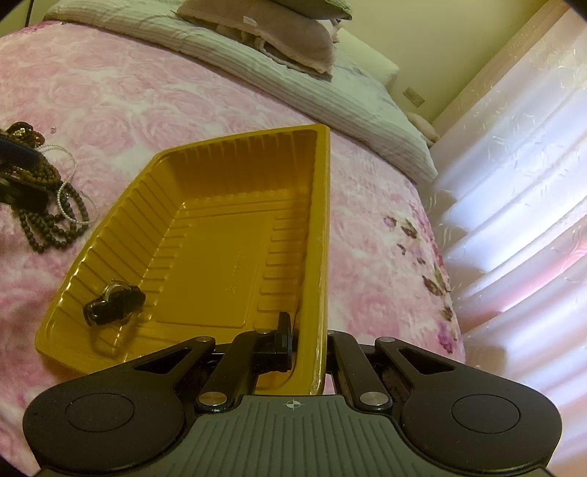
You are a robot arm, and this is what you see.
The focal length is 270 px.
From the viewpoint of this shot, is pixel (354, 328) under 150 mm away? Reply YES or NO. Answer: NO
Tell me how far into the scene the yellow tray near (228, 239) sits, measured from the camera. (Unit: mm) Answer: Looking through the camera, the yellow tray near (228, 239) is about 232 mm away.
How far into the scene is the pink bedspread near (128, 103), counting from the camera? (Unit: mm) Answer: From the viewpoint of this photo, the pink bedspread near (128, 103) is 367 mm away.
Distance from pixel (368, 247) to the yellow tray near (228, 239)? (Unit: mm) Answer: Measured in 3D, the distance from the yellow tray near (228, 239) to pixel (368, 247) is 300 mm.
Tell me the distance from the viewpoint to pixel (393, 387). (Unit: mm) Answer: The estimated depth of pixel (393, 387) from the camera is 68 mm.
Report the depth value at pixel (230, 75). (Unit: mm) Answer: The camera's distance to pixel (230, 75) comes out to 611 mm.
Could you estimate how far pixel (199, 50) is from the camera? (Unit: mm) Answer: From the viewpoint of this photo, pixel (199, 50) is 538 mm away.
